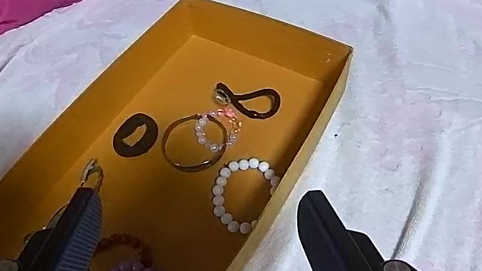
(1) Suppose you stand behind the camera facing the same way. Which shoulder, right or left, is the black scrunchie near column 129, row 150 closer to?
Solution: Left.
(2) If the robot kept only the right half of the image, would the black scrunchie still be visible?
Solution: No.
